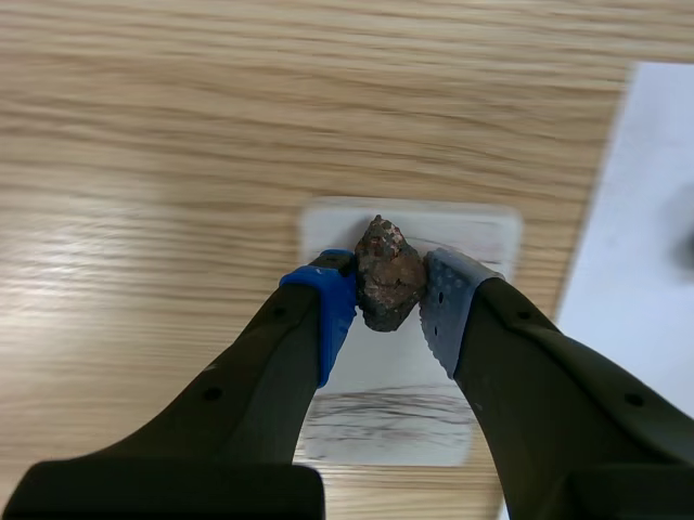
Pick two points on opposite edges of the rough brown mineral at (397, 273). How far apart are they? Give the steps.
Actual size ≈ 2.2 cm
Edge pixels: (357, 275), (425, 272)
Size in pixels = √((425 − 357)² + (275 − 272)²) = 68 px
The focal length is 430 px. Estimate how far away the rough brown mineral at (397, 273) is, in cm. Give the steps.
Depth = focal length × actual size / size in pixels = 430 × 2.2 / 68 = 13.9 cm
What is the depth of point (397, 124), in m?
0.115
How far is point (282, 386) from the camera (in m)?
0.095
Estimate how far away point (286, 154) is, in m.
0.118
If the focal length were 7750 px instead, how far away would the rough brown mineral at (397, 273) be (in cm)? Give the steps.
Depth = focal length × actual size / size in pixels = 7750 × 2.2 / 68 = 250.7 cm
